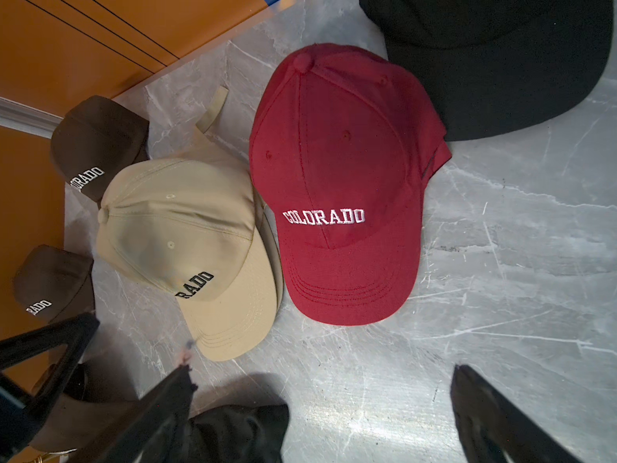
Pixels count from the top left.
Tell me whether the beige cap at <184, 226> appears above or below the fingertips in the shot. Above.
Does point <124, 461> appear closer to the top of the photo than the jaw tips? No.
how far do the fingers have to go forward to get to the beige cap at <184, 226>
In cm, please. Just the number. 20.4
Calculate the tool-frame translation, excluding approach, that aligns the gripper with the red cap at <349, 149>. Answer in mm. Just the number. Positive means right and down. 20, -49
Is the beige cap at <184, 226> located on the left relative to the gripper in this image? Yes.
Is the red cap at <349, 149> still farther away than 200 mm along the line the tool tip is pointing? No.
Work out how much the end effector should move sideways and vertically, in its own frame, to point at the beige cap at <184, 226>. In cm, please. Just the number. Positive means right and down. -15.6, 4.2
